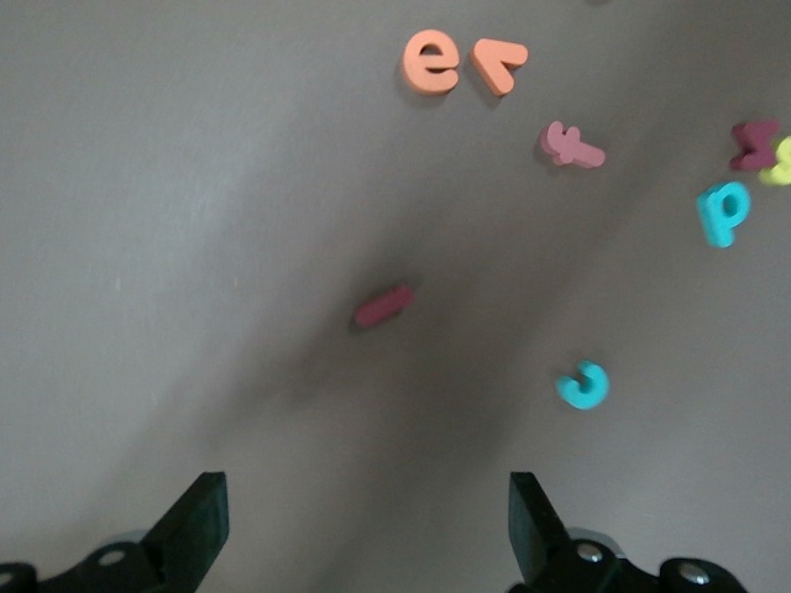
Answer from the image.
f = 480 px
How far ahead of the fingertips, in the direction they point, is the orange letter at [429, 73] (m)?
0.059 m
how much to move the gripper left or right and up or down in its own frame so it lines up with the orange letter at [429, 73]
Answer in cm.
2.3 cm right, then 15.8 cm up
